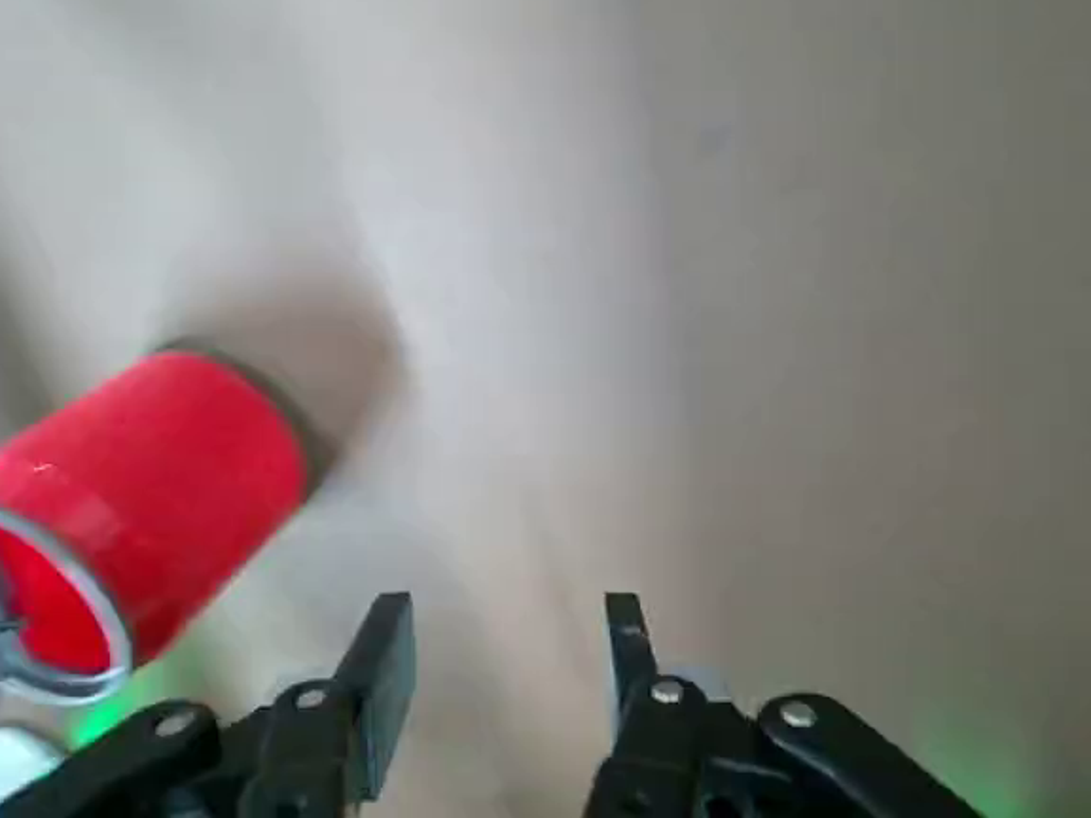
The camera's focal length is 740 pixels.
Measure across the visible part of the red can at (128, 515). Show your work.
Actual size: about 17.0 cm
Opposite edges: (62, 409), (191, 617)
Apparent size = sqrt((191 - 62)^2 + (617 - 409)^2) = 245 px
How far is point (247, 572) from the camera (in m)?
0.711
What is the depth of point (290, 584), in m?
0.701
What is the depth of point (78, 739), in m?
0.876
